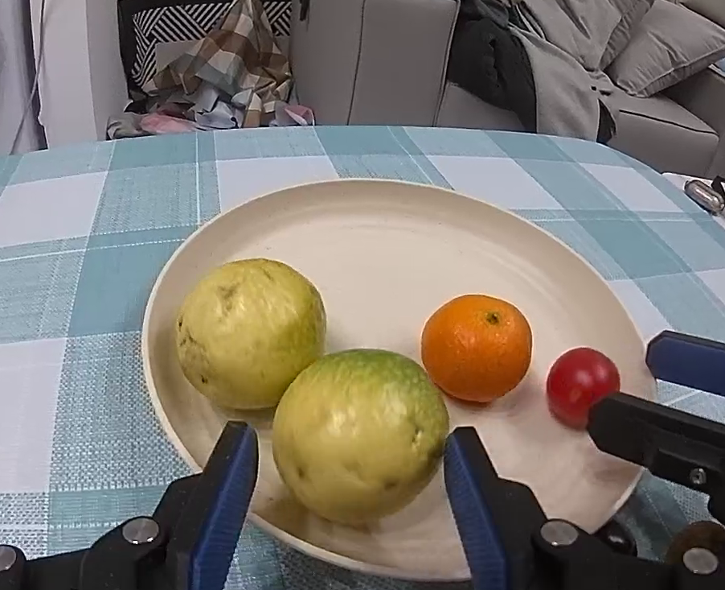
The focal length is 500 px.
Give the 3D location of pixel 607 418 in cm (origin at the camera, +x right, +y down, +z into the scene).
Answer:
(7.3, 3.6, 13.1)

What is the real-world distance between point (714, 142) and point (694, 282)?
1.251 metres

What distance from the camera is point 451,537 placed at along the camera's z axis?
0.136 metres

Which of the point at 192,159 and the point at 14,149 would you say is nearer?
the point at 192,159

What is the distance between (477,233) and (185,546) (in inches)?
8.37

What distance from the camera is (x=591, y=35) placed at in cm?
102.2

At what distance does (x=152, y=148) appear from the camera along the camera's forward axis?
1.035 feet

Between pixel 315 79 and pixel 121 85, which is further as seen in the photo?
pixel 121 85

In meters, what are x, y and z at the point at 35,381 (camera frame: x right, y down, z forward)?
(-0.128, 0.033, 0.161)

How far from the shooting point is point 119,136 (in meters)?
1.049

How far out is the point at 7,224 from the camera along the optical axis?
0.764 feet

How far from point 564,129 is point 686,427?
0.946 m

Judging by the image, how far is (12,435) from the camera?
142 millimetres

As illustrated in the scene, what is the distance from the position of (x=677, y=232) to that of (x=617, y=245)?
0.290 ft

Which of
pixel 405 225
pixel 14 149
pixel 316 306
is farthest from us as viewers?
pixel 14 149

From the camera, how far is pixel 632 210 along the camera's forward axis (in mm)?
343

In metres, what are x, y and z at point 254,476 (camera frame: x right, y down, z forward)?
(-0.025, 0.043, 0.109)

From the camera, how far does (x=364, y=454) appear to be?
0.347ft

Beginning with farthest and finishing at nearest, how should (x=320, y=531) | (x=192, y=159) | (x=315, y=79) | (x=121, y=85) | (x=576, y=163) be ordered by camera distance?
(x=121, y=85)
(x=315, y=79)
(x=576, y=163)
(x=192, y=159)
(x=320, y=531)

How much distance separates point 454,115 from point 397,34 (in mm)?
209

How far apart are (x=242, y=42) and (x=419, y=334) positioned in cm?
129.7

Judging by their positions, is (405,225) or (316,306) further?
(405,225)

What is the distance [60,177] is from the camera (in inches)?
10.87
